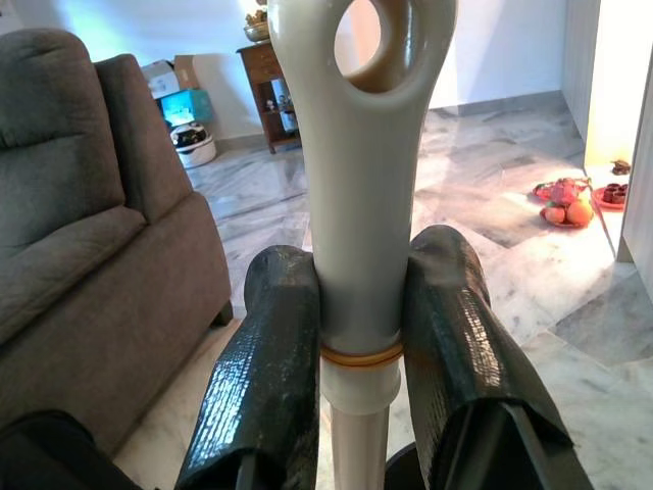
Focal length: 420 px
Query: pixel <365, 178> further from lens than pixel <156, 146>
1: No 2: Yes
Result: 1: No
Query: Does pixel <361, 297> or pixel <137, 125> sit farther from the camera?
1: pixel <137, 125> 2: pixel <361, 297>
Result: 1: pixel <137, 125>
Query: Which sits in front relative to the camera, pixel <90, 202> or pixel <531, 247>?
1: pixel <90, 202> 2: pixel <531, 247>
Result: 1: pixel <90, 202>
Query: Does pixel <599, 226> fall at a range of less than 30 inches from the camera?
1: Yes 2: No
Result: 2: No
Query: What is the true 3D distance from pixel <365, 178> to pixel <137, 125>?
1: 29.8 inches 2: 43.0 inches
Result: 2: 43.0 inches
